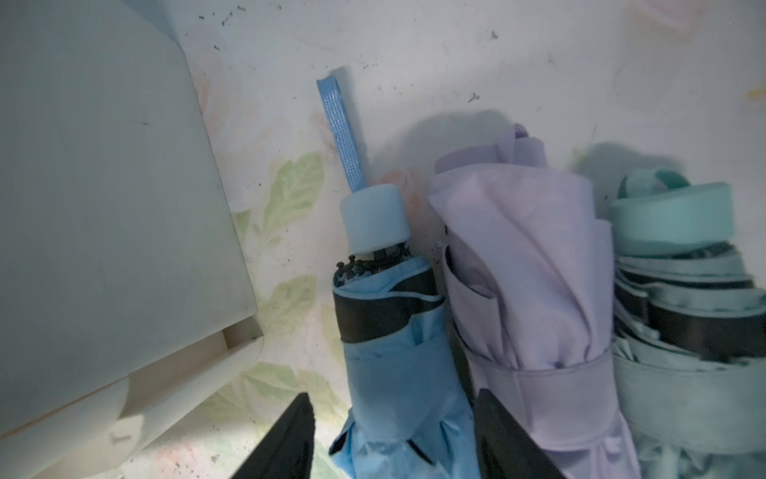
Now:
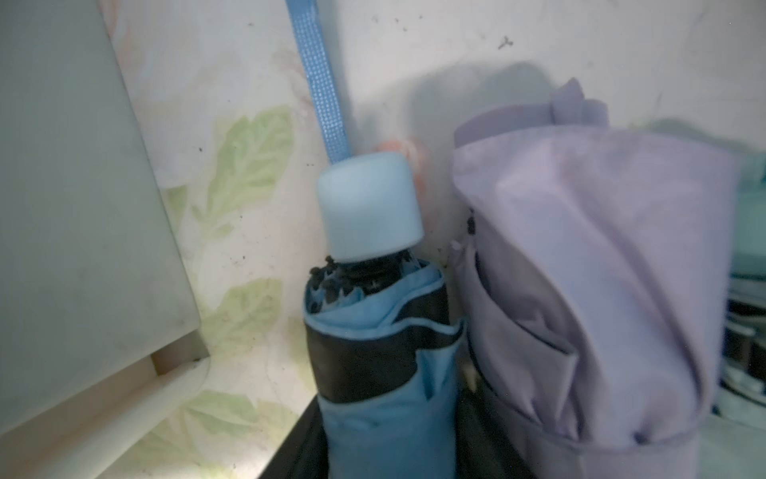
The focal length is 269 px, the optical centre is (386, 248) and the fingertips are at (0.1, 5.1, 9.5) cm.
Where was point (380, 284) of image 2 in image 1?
[383, 268]
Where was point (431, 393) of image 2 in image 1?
[420, 341]
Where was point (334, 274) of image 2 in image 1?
[354, 267]
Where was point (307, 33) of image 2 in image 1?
[332, 106]
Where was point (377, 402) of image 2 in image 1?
[380, 341]
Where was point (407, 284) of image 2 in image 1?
[402, 268]
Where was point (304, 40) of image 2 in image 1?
[330, 111]
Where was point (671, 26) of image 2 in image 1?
[597, 77]
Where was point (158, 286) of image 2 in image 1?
[232, 281]
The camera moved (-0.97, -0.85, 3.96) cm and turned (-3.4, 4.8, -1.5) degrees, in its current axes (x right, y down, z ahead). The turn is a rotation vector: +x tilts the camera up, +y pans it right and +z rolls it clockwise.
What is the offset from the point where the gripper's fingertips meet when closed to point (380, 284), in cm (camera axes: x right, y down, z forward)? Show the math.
In image 1: (383, 268)
Lens distortion: small
Without the rotation = (383, 268) rotated by (3.4, -4.8, 1.5) degrees = (360, 252)
Disparity in y = 252 − 284 = -32 px
Pixels from centre = 252 − 248 = 4 px
Depth = (focal length × move down − pixels from centre × move ahead) / disparity = (269 × (-0.85) − 4 × 3.96) / (-32) = (-228.65 − 15.84) / (-32) = -244.49 / (-32) = 7.6 cm
Right of the camera = (x − centre x) × depth / focal length = (380 − 386) × 7.6 / 269 = -0.2 cm
Down from the camera = (y − centre y) × depth / focal length = (284 − 248) × 7.6 / 269 = 1.0 cm
From the fingertips = (right, down, depth) − fingertips = (-0.2, 1.0, 7.6) − (0.1, 5.1, 9.5) = (-0.3, -4.1, -1.9) cm
Between the fingers? no
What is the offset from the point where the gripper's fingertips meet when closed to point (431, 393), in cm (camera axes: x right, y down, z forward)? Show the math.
In image 1: (420, 341)
Lens distortion: small
Without the rotation = (420, 341) rotated by (3.4, -4.8, 1.5) degrees = (395, 323)
Disparity in y = 323 − 393 = -70 px
Pixels from centre = 323 − 248 = 75 px
Depth = (focal length × move down − pixels from centre × move ahead) / disparity = (269 × (-0.85) − 75 × 3.96) / (-70) = (-228.65 − 297) / (-70) = -525.65 / (-70) = 7.5 cm
Right of the camera ≈ 1.2 cm
Down from the camera ≈ 3.8 cm
From the fingertips = (right, down, depth) − fingertips = (1.2, 3.8, 7.5) − (0.1, 5.1, 9.5) = (1.1, -1.3, -2.0) cm
Between the fingers? no
